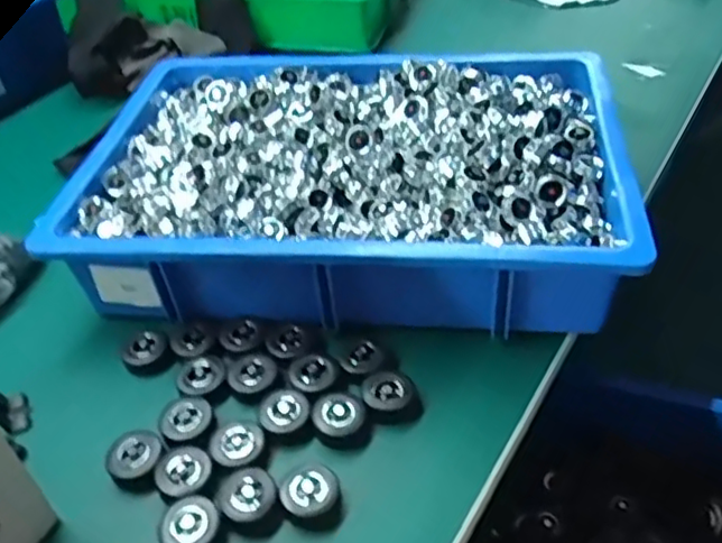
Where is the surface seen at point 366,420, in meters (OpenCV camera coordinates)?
(0.003, 0.101, 0.473)

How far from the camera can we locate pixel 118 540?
1.447 feet

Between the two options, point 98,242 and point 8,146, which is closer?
point 98,242

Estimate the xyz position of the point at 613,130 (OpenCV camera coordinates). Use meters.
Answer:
(0.201, -0.112, 0.555)

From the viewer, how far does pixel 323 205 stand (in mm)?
544

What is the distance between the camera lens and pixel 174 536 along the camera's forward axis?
41.8 centimetres

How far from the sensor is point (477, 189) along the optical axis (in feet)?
1.654

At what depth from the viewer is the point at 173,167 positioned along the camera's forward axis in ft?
1.858

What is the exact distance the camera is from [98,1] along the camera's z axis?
904 millimetres

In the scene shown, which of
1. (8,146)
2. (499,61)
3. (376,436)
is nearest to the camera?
(376,436)

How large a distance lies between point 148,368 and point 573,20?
722 millimetres

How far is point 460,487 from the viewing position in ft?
1.608

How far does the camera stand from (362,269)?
19.12 inches

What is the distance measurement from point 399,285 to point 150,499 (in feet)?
0.723

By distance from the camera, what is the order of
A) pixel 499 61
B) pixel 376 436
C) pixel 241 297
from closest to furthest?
pixel 376 436 → pixel 241 297 → pixel 499 61

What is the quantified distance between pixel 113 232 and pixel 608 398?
0.510m

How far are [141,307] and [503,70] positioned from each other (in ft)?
1.288

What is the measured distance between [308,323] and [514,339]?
0.157 m

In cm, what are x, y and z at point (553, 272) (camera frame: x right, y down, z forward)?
(12.8, 0.0, 46.4)

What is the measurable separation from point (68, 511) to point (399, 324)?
0.258m

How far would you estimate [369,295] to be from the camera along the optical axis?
507 mm

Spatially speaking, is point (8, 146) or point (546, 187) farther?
point (8, 146)
